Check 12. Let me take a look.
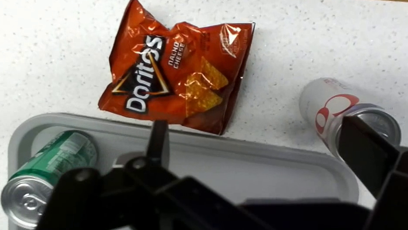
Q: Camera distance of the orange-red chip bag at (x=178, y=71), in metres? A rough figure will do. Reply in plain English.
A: Measured from the camera, the orange-red chip bag at (x=178, y=71) is 0.31 m away.
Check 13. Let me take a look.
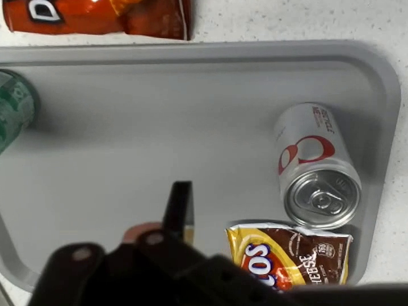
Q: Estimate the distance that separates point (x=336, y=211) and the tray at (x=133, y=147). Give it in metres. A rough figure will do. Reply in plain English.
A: The distance separating point (x=336, y=211) and the tray at (x=133, y=147) is roughly 0.20 m.
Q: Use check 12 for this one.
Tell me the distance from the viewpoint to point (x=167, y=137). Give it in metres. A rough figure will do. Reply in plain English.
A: From where the picture was taken, point (x=167, y=137) is about 0.14 m away.
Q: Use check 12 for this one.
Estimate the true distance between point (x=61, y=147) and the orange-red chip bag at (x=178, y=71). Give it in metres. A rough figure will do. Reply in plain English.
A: The direct distance between point (x=61, y=147) and the orange-red chip bag at (x=178, y=71) works out to 0.15 m.
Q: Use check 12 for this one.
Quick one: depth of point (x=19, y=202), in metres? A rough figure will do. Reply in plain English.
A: From where the picture was taken, point (x=19, y=202) is about 0.28 m away.
